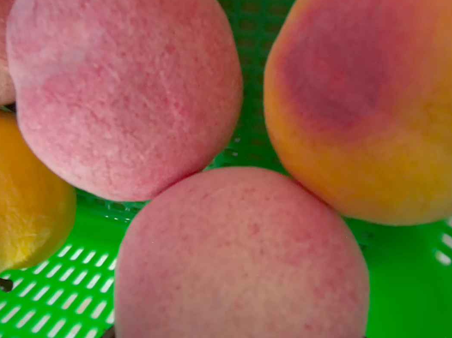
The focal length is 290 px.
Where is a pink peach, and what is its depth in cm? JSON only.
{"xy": [240, 306], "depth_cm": 6.8}
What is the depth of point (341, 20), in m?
0.066
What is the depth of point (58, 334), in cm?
12.8
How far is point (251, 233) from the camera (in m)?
0.073
